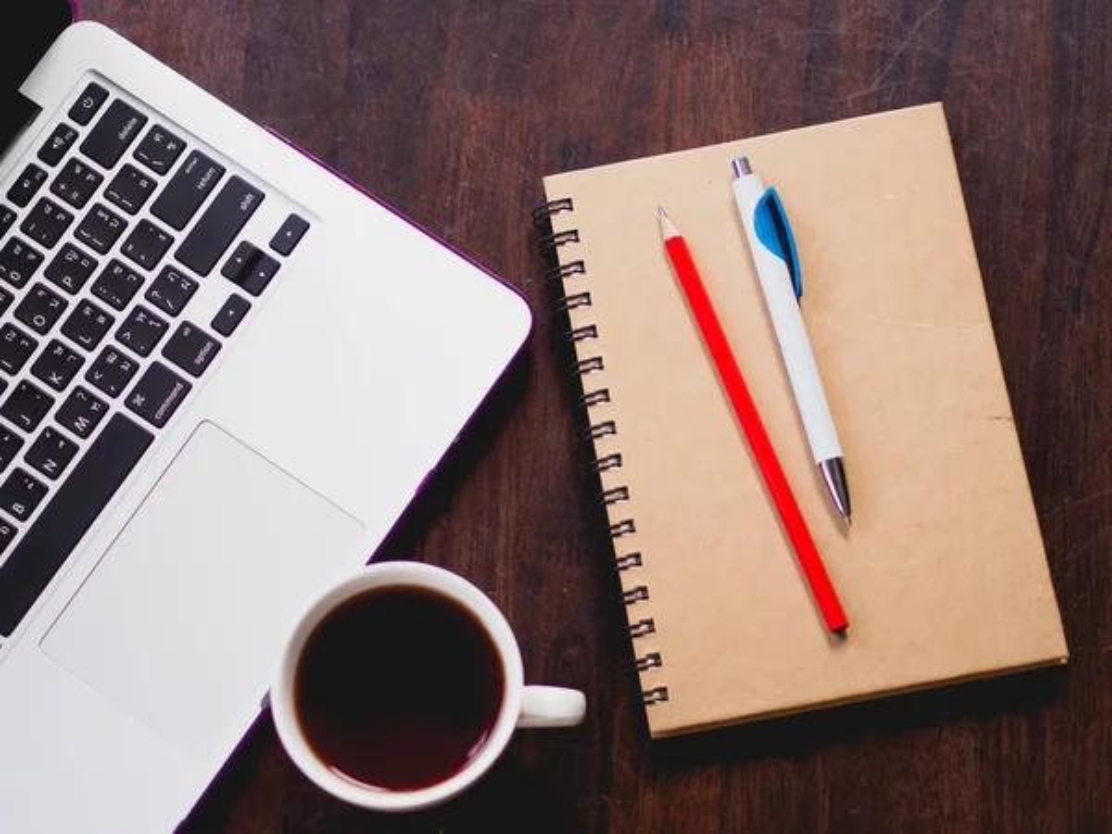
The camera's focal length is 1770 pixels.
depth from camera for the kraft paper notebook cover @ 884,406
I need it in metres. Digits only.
0.665
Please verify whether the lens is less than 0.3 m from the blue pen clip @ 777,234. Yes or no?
no
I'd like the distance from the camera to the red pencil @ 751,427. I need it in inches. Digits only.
26.0
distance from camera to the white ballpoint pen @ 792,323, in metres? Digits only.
0.660
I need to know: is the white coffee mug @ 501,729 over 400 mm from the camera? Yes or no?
yes
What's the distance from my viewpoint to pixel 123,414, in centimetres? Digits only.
63.7
